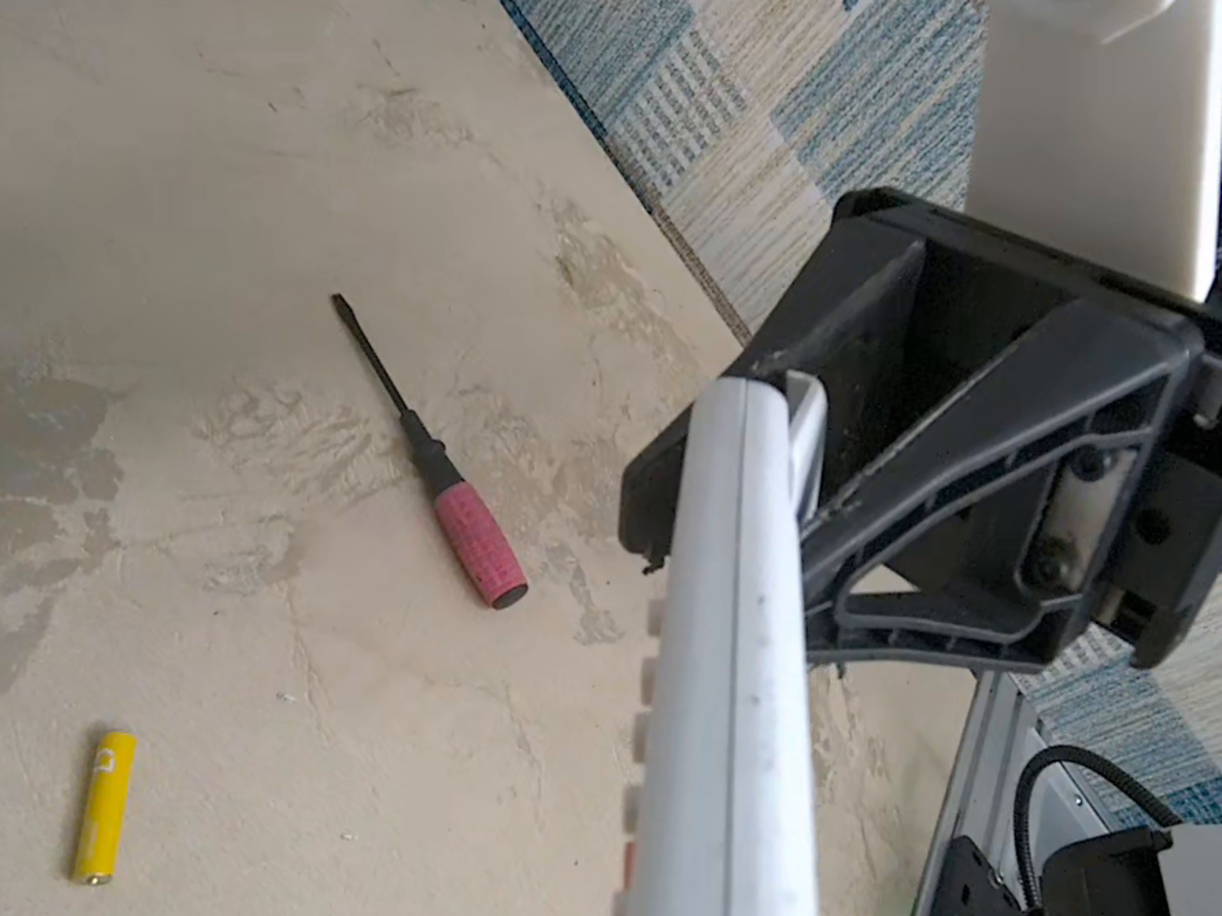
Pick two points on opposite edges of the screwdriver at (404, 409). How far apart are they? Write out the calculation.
Real size ≈ 16.6 cm
Opposite edges: (341, 295), (512, 603)
Apparent size = √((512 − 341)² + (603 − 295)²) = 352 px
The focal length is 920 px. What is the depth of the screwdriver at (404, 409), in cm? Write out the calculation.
Depth = focal length × real size ÷ apparent size = 920 × 16.6 ÷ 352 = 43.4 cm
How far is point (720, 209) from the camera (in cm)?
72.6
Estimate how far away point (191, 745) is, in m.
0.311
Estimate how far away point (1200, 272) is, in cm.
16.8
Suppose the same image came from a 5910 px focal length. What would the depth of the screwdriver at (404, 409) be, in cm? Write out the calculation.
Depth = focal length × real size ÷ apparent size = 5910 × 16.6 ÷ 352 = 278.7 cm
